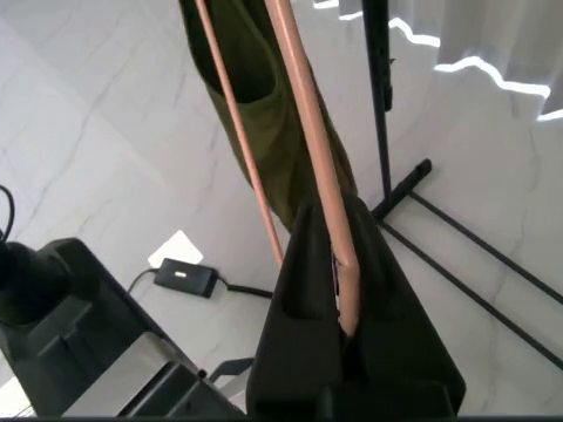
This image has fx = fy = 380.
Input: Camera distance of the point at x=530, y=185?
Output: The camera is 113.0 cm from the point at x=530, y=185.
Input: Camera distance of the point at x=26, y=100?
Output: The camera is 206.9 cm from the point at x=26, y=100.
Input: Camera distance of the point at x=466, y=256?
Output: The camera is 110.0 cm from the point at x=466, y=256.
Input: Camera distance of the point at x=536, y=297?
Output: The camera is 99.8 cm from the point at x=536, y=297.
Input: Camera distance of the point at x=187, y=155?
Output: The camera is 161.0 cm from the point at x=187, y=155.
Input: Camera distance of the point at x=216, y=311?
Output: The camera is 125.2 cm from the point at x=216, y=311.
